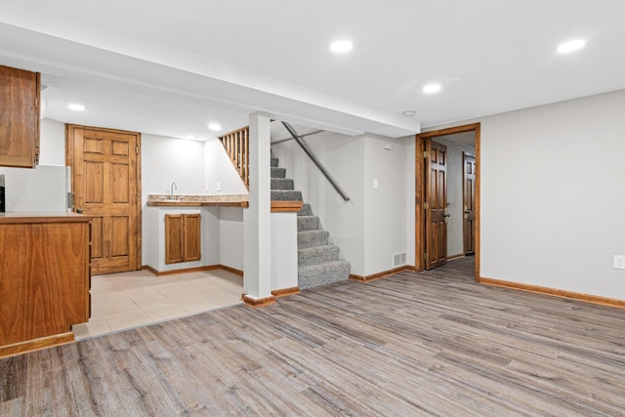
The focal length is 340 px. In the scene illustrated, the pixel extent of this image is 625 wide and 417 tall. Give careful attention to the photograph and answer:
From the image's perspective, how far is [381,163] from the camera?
479 cm

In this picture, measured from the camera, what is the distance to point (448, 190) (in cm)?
621

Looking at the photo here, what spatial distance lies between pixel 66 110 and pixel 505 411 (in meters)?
5.11

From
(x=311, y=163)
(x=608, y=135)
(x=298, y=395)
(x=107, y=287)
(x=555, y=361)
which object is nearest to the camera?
(x=298, y=395)

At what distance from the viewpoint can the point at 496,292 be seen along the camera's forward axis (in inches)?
155

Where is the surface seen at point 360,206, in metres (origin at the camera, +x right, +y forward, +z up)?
(0.65, 4.56, 0.03)

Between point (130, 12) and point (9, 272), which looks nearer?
point (130, 12)

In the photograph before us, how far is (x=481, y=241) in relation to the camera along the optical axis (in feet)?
14.4

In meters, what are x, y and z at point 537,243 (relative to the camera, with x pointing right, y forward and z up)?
(2.60, 3.91, -0.41)

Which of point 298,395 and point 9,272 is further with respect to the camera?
point 9,272

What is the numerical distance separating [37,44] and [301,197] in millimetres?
3715

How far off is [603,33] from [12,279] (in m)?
4.30

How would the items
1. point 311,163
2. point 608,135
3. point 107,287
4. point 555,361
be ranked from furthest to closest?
1. point 311,163
2. point 107,287
3. point 608,135
4. point 555,361

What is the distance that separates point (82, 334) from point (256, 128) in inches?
93.3

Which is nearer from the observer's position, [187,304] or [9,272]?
[9,272]

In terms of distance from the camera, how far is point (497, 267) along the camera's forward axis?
425 cm

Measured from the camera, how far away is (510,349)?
2434mm

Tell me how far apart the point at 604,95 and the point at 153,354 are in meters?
4.79

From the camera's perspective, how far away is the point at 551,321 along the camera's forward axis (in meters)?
2.97

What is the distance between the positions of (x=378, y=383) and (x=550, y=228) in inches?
119

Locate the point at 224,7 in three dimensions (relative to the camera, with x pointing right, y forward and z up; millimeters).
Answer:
(-500, 1911, 1138)

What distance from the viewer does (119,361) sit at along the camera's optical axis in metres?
2.26

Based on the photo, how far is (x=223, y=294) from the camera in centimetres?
393
